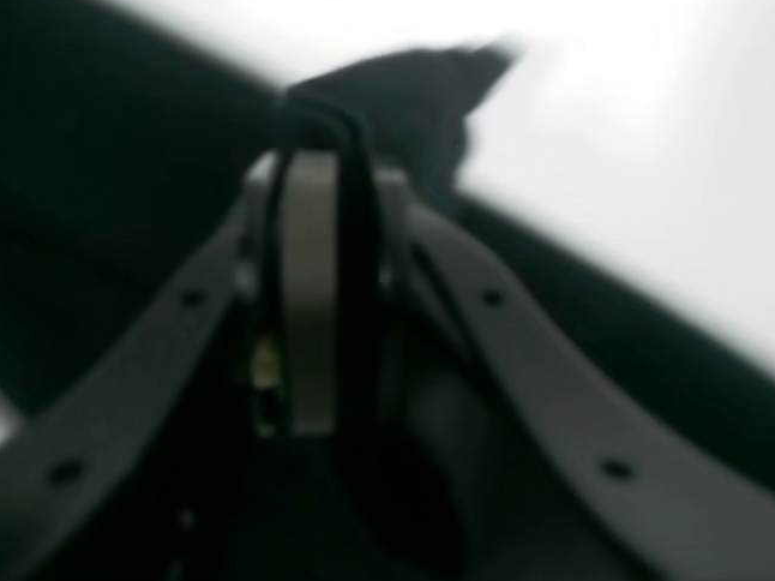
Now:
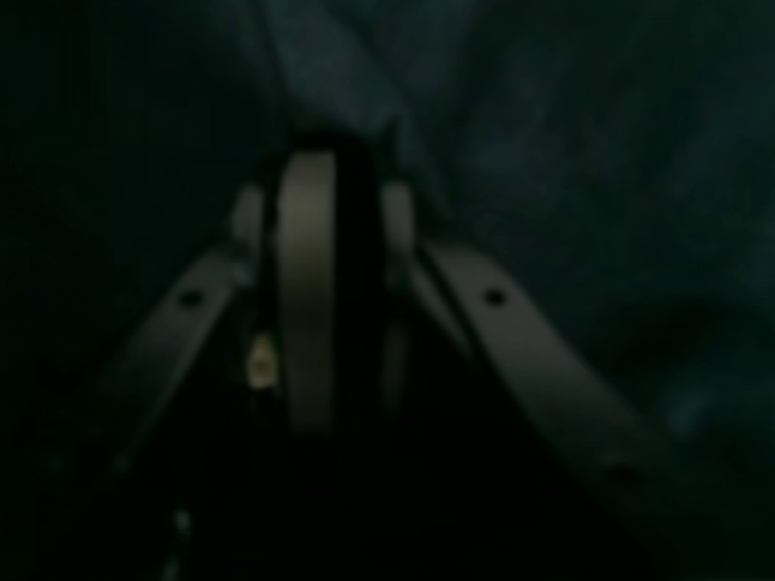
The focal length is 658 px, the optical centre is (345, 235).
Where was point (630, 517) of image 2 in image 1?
on the gripper
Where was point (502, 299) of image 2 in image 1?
on the gripper
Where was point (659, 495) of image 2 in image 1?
on the gripper
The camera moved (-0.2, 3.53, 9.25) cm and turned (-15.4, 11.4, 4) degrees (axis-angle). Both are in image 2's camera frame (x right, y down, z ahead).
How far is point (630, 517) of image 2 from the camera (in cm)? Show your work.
Same point in image 1: it moves with the camera, so can't triangulate
Estimated depth ≈ 5.2 cm
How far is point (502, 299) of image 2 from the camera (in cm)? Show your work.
Same point in image 1: it moves with the camera, so can't triangulate
Estimated depth ≈ 8.1 cm
